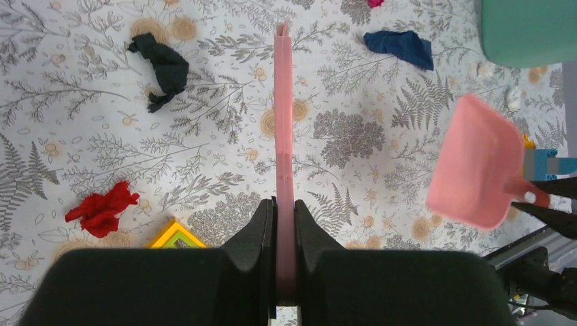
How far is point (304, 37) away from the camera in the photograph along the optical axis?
0.416 m

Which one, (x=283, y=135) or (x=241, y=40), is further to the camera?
(x=241, y=40)

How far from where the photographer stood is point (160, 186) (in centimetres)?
35.1

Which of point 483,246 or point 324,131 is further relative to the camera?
point 483,246

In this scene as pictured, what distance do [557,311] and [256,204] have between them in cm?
60.1

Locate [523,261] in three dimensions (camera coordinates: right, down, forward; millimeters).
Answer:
(505, 207, 625)

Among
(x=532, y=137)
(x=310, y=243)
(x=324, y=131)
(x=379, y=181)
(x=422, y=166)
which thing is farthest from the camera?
(x=532, y=137)

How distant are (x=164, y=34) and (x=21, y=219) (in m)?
0.253

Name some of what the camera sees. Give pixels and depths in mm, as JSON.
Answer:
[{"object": "dark wad", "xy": [160, 65], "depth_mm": 334}]

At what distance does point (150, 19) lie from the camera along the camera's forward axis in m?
0.339

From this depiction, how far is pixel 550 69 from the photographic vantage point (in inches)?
25.78

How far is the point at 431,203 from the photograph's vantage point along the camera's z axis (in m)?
0.352

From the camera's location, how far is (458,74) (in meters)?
0.540

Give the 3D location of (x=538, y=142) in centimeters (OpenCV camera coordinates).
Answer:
(56.1, -5.2, 65.1)

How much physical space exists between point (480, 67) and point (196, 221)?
0.584 metres

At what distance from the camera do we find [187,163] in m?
0.362

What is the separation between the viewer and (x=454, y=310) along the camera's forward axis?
0.030 m

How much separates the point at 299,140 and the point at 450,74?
331 millimetres
